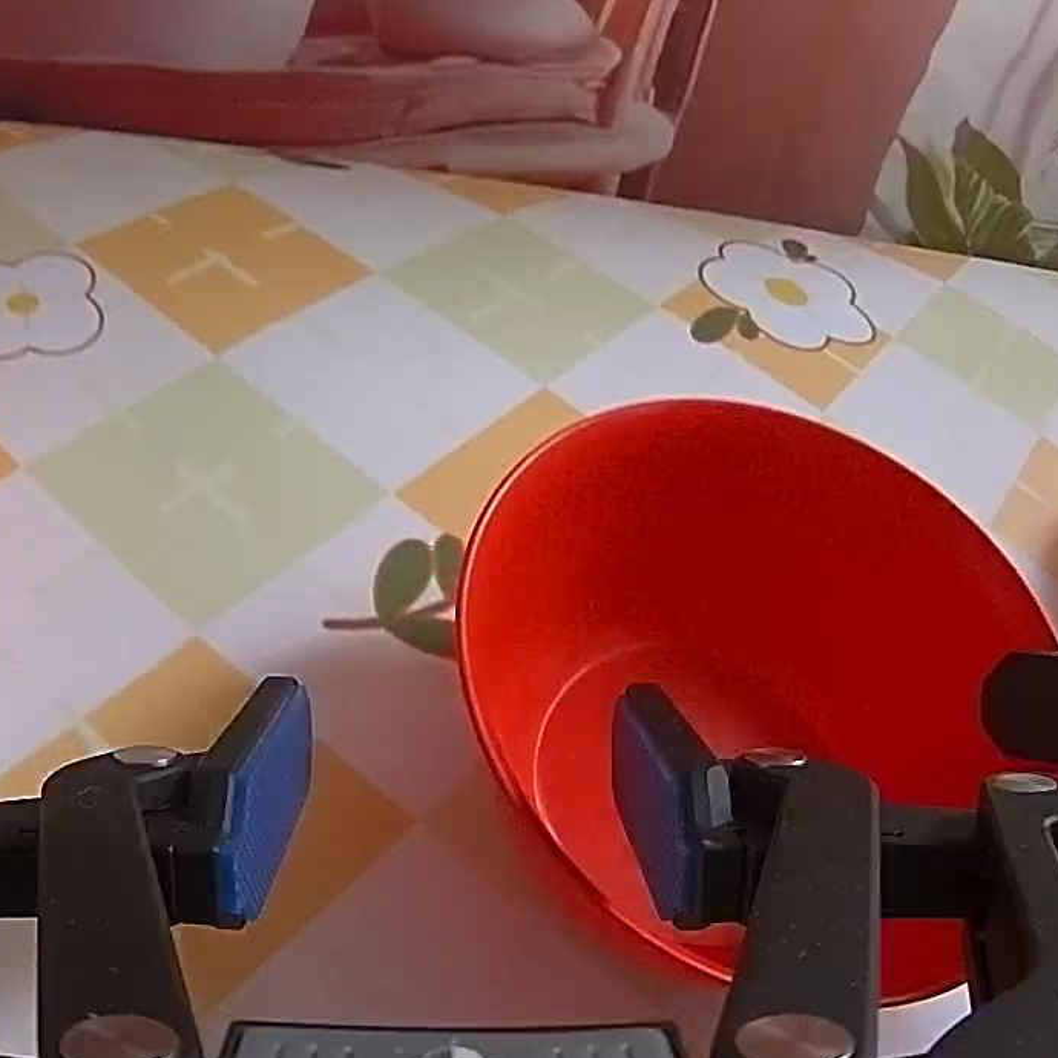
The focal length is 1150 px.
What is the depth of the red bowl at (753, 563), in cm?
21.0
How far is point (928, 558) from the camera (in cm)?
19.8
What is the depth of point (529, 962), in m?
0.182
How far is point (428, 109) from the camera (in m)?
0.426
